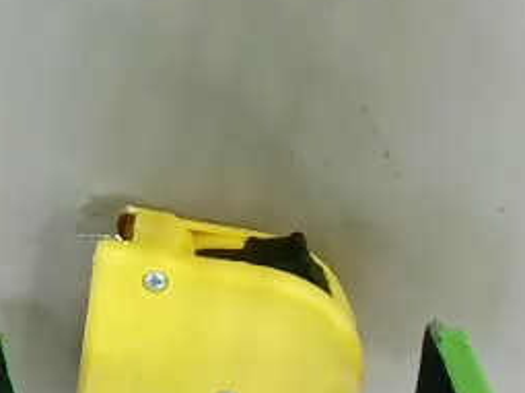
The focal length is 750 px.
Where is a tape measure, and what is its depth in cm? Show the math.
Position in the image: (215, 365)
Edges: (82, 343), (360, 350)
Size in pixels = sqrt((360 - 82)^2 + (350 - 343)^2) = 278 px
True size: about 5.2 cm
Depth = focal length * true size / size in pixels = 750 * 5.2 / 278 = 14.0 cm
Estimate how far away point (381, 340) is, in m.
0.16
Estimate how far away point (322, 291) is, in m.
0.14
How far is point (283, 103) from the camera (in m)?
0.14
